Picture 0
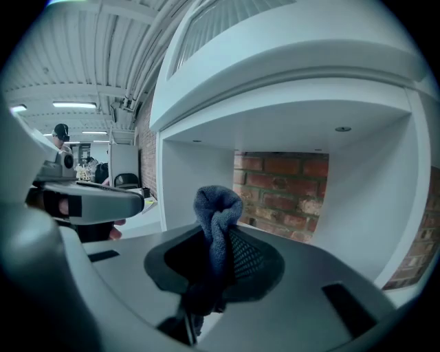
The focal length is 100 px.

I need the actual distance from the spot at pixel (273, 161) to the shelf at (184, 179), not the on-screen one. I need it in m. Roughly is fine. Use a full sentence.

Measured in 3D, the distance from the spot at pixel (273, 161) to the shelf at (184, 179) is 0.28 m.

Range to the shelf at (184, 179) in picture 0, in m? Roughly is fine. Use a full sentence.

The z-distance from the camera to the shelf at (184, 179) in picture 0 is 0.19 m.

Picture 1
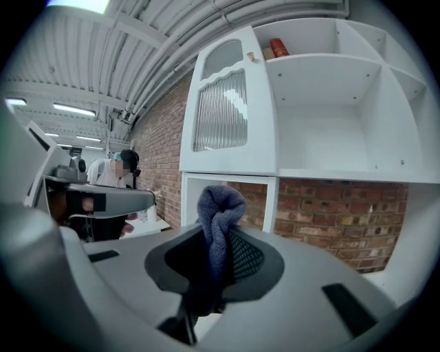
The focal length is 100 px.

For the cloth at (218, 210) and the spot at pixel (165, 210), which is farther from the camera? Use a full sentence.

Of the cloth at (218, 210) and the spot at pixel (165, 210), the camera is farther from the spot at pixel (165, 210).

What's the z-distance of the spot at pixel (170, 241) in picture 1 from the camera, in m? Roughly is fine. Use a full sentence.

Measured from the camera, the spot at pixel (170, 241) in picture 1 is 0.06 m away.

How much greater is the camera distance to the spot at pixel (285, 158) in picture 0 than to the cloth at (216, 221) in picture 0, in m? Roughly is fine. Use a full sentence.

Along the optical axis, the spot at pixel (285, 158) in picture 0 is offset behind the cloth at (216, 221) in picture 0 by 0.21 m.

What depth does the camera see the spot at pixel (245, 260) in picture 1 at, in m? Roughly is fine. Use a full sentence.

Measured from the camera, the spot at pixel (245, 260) in picture 1 is 0.07 m away.

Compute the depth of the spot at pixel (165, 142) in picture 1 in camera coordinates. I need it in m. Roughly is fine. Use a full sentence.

The z-distance from the camera to the spot at pixel (165, 142) in picture 1 is 1.09 m.

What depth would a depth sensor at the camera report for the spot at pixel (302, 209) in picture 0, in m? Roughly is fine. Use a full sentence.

The spot at pixel (302, 209) in picture 0 appears at a camera distance of 0.26 m.

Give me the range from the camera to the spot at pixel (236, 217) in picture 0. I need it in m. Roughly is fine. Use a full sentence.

The depth of the spot at pixel (236, 217) in picture 0 is 0.10 m.

